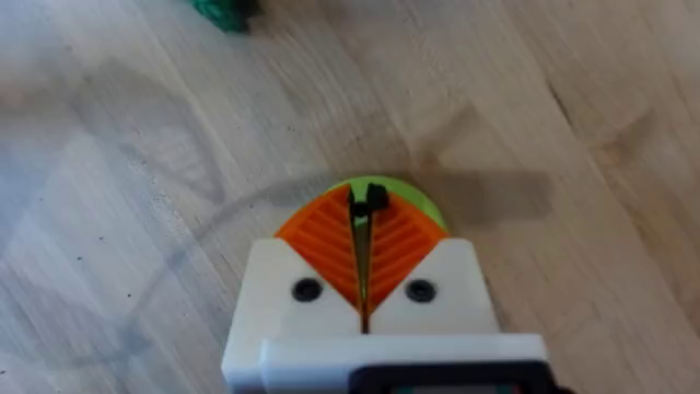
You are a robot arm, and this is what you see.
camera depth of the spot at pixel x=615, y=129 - 10.2 inches
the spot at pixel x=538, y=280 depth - 10.0 inches
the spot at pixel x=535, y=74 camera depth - 10.1 inches
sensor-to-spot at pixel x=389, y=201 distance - 7.1 inches
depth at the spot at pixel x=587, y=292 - 10.0 inches
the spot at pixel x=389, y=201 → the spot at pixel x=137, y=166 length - 6.4 inches
